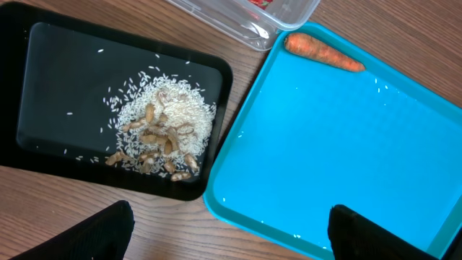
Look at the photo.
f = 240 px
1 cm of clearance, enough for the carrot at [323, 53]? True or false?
False

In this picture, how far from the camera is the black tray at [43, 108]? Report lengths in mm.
304 mm

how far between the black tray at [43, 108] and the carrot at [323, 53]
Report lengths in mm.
372 mm

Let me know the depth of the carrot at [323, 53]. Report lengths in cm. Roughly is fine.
30 cm

